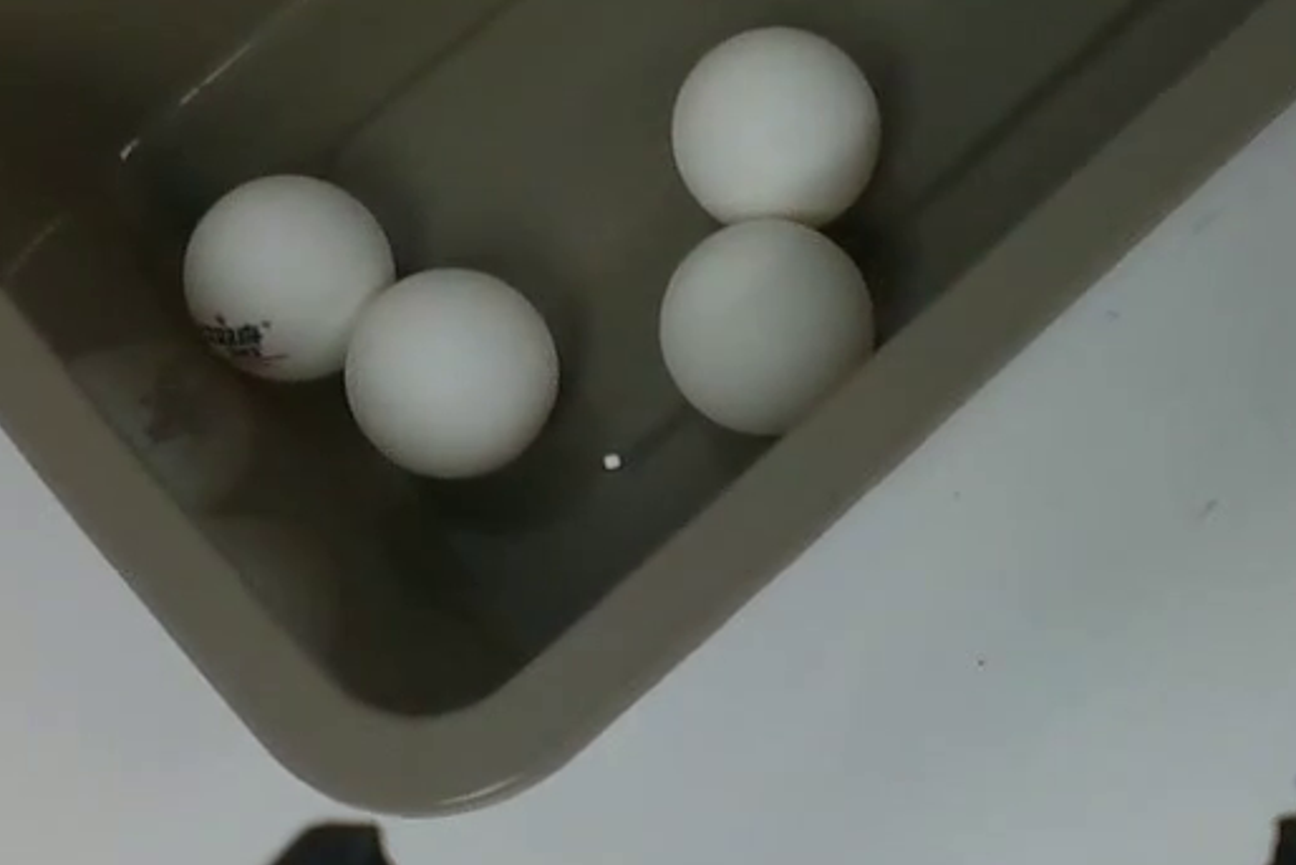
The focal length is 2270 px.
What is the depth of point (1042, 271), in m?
0.343
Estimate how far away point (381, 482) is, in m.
0.450
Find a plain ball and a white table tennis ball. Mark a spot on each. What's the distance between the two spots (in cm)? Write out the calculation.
Plain ball: pixel (455, 366), depth: about 41.4 cm
White table tennis ball: pixel (780, 102), depth: about 42.4 cm
Gap across the image: about 7.7 cm
Depth gap = 42.4 - 41.4 = 1.0 cm
Distance = sqrt(gap across the image^2 + depth gap^2) = sqrt(7.7^2 + 1.0^2) = 7.8 cm
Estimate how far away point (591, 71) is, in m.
0.478
